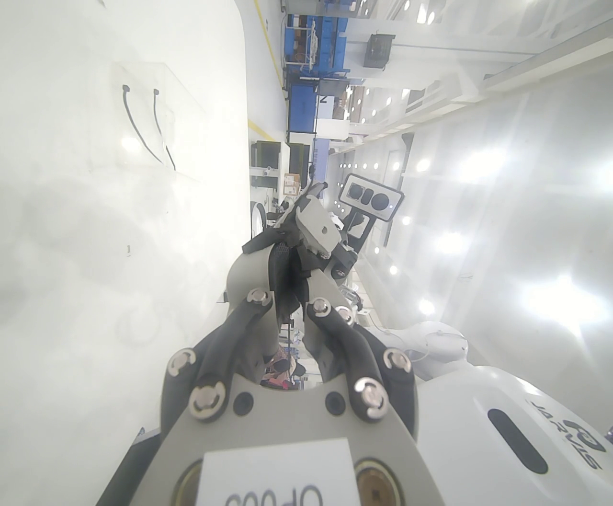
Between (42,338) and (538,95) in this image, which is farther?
(538,95)

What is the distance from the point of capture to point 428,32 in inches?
163.25

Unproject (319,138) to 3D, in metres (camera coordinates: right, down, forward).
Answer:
(0.656, -3.035, 5.757)

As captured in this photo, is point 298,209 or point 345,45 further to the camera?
point 345,45

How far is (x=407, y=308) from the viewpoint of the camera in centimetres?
528.2

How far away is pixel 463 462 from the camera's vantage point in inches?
10.97

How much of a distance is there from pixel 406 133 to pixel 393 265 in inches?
135.67

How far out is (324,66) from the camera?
14.591 feet

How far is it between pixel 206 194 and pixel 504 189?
17.384 ft

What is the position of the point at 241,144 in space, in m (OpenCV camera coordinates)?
(-0.143, -0.286, 0.575)

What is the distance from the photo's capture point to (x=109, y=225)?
19.9 cm

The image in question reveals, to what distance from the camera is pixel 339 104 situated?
5.45 m

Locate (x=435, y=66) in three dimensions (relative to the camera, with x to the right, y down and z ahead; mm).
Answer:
(2894, -3805, 4411)

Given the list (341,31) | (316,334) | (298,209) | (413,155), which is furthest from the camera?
(413,155)

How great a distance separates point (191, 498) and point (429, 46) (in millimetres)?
6479

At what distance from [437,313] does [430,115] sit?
14.583ft

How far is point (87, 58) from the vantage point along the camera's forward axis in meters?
0.17

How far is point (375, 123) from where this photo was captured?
231.68 inches

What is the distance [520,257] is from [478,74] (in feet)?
11.49

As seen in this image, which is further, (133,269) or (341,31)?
(341,31)

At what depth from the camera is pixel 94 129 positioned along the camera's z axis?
0.18m

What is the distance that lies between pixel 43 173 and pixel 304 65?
5743 mm

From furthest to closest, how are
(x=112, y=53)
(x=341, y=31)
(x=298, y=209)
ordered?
(x=341, y=31) → (x=112, y=53) → (x=298, y=209)
